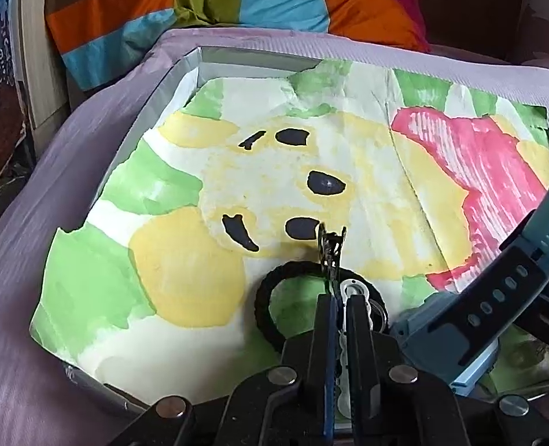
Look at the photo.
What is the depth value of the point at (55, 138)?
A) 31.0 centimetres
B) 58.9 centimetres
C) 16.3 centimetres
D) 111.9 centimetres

A

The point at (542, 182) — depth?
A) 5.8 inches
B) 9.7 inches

B

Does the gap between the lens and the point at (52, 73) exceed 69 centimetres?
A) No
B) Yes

B

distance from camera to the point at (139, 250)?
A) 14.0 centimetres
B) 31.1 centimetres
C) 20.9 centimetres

A

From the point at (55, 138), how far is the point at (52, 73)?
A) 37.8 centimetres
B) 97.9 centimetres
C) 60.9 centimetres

B

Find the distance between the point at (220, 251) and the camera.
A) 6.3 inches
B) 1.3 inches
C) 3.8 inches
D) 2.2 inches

A

